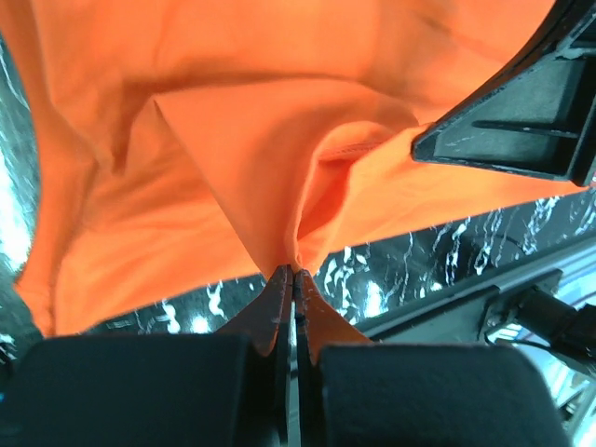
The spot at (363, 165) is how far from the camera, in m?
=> ~0.214 m
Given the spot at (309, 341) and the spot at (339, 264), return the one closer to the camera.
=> the spot at (309, 341)
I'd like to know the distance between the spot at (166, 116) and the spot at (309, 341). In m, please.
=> ~0.146 m
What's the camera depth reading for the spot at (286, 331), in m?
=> ~0.082 m
